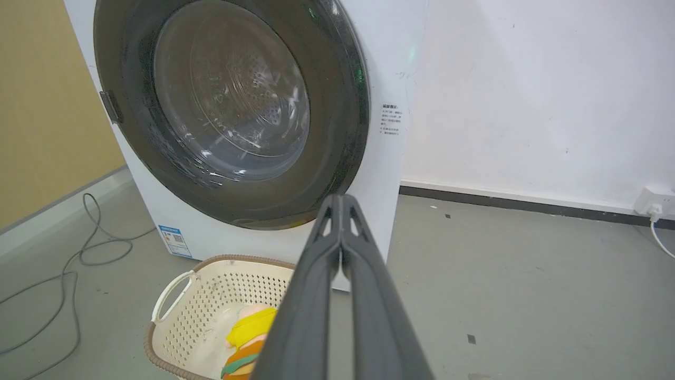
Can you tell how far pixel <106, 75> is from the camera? 43.7 centimeters
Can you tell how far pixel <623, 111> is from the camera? 72.0 centimeters
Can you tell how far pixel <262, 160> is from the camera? 53.2 centimeters
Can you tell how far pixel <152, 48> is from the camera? 42.9 centimeters
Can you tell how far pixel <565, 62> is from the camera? 69.4 centimeters
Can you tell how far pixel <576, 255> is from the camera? 77.5 centimeters
